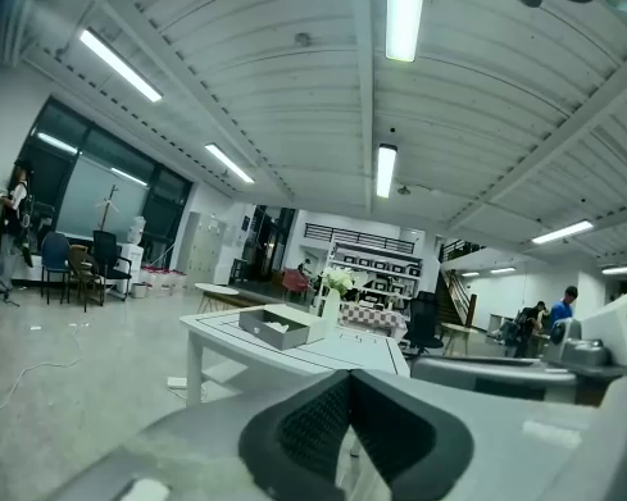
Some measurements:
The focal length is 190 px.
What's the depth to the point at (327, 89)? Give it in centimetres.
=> about 163.5cm
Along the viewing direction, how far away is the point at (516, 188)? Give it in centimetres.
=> about 177.8cm
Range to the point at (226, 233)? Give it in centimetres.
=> about 504.6cm
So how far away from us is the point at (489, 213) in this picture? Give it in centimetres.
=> about 259.2cm
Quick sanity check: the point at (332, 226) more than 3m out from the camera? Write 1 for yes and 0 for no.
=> 1
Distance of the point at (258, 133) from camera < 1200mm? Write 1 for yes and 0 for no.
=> 0
